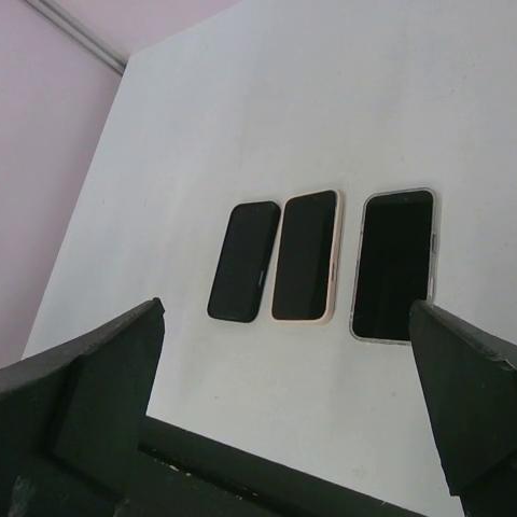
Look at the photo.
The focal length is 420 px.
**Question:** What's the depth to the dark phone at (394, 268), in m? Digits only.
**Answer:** 0.393

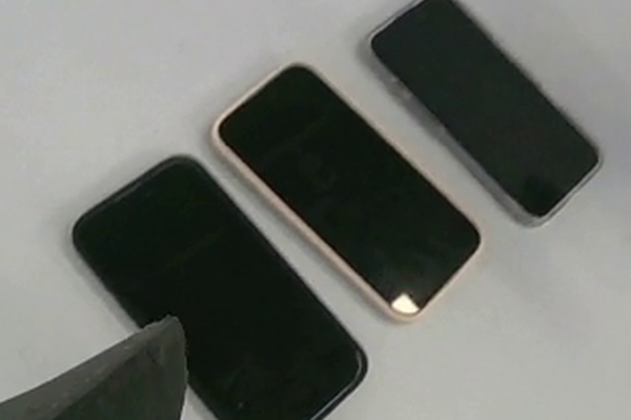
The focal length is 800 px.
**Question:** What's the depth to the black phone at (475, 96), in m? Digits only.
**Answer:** 0.474

